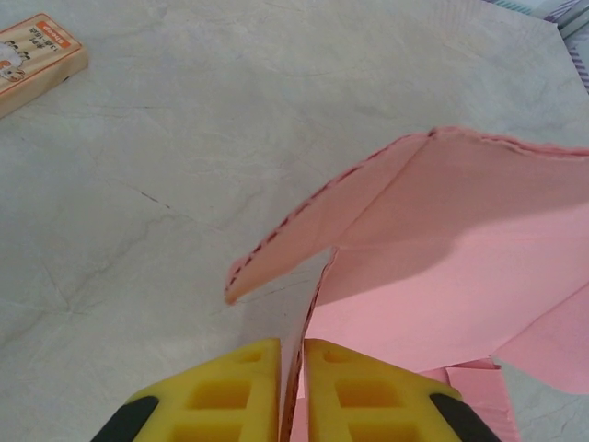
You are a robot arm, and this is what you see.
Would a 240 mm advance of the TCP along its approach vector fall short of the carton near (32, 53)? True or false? false
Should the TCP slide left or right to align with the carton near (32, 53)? left
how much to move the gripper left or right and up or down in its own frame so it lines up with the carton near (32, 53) left 132 mm; up 69 mm
